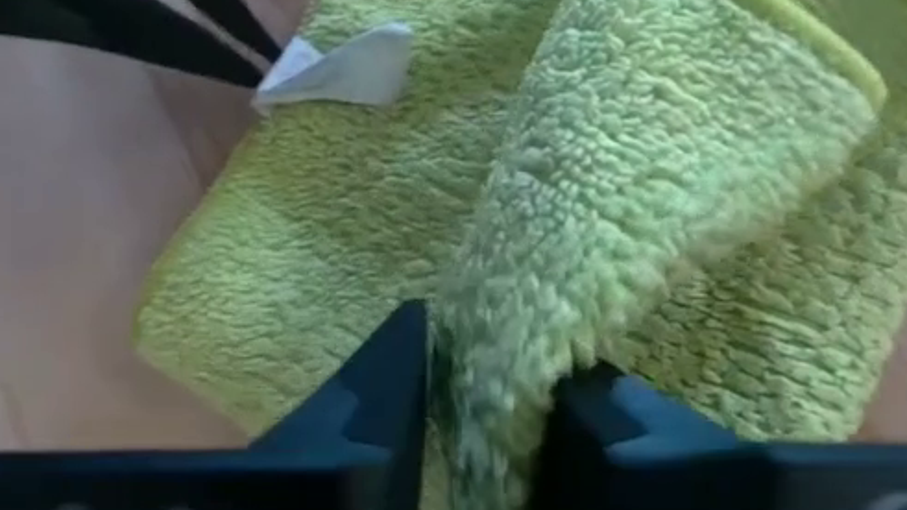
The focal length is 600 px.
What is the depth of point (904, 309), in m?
0.12
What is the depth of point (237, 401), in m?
0.14
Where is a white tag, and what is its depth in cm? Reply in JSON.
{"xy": [342, 65], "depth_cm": 14.9}
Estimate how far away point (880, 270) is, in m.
0.11
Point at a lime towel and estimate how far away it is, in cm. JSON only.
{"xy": [544, 283], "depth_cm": 8.2}
